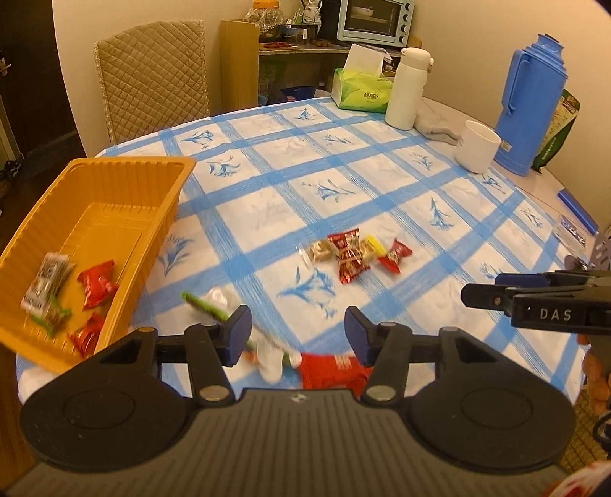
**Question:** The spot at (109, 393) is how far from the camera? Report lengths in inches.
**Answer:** Maybe 2.0 inches.

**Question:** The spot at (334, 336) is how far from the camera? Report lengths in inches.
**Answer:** Maybe 10.0 inches.

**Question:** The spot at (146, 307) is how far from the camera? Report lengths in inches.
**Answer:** Maybe 10.0 inches.

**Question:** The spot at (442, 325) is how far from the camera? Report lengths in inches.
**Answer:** Maybe 10.5 inches.

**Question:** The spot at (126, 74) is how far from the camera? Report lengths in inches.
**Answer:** Maybe 30.4 inches.

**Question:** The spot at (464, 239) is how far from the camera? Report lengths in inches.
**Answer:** Maybe 14.0 inches.

